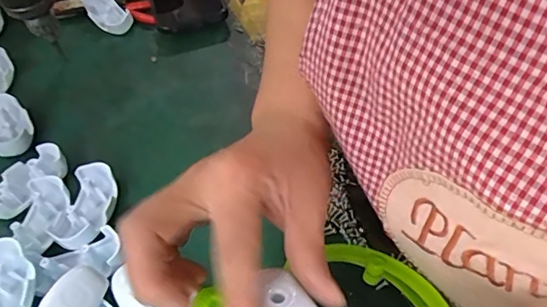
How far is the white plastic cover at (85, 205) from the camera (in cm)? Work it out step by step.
Edge pixels: (107, 164), (65, 249)
True size ≈ 7.1 cm
Size in the image = √((107 - 65)² + (249 - 164)²) = 95 px
Focal length ≈ 470 px
Distance from the camera = focal length × true size / size in the image = 470 × 7.1 / 95 = 35.1 cm
